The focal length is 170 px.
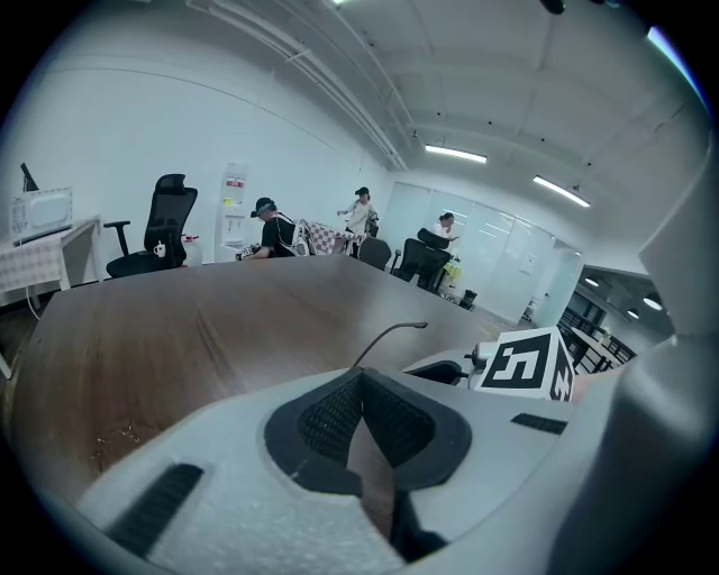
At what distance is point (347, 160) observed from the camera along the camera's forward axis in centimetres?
286.9

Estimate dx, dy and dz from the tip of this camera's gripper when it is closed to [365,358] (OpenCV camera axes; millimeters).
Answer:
(3, 84, 190)

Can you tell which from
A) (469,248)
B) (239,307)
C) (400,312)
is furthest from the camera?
(469,248)

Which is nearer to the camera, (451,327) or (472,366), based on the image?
(472,366)

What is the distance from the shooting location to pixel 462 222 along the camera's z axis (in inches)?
142.56

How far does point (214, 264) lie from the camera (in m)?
0.433

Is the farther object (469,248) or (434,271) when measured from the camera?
(469,248)

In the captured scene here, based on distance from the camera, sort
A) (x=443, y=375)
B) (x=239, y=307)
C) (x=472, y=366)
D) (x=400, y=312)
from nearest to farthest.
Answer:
(x=472, y=366) → (x=443, y=375) → (x=239, y=307) → (x=400, y=312)

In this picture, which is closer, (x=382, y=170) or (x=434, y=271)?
(x=434, y=271)

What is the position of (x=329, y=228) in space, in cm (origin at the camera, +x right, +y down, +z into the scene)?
(-42.1, -79.2, 227.9)

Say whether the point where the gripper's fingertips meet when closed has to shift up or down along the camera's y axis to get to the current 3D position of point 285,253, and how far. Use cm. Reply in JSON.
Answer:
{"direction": "up", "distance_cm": 32.7}

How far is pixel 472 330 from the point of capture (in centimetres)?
53.5

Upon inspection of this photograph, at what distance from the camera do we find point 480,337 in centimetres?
50.4

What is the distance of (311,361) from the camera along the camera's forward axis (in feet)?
0.855

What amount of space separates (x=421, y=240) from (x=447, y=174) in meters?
3.364

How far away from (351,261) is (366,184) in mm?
3527

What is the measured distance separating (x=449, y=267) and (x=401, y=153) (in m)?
3.261

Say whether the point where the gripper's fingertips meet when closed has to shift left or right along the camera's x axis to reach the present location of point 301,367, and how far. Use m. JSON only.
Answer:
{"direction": "left", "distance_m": 0.098}

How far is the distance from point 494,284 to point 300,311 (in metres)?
4.563

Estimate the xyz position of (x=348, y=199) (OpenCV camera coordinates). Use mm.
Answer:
(-236, -1828, 3375)

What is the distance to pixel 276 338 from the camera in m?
0.278

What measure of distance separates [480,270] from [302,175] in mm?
4203

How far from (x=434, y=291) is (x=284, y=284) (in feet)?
12.196

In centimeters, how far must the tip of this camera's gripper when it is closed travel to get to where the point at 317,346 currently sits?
21.1

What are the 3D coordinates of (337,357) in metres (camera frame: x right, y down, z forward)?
(-0.039, 0.128, 0.285)

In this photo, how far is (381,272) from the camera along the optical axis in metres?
0.903

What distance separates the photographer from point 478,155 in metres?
2.236
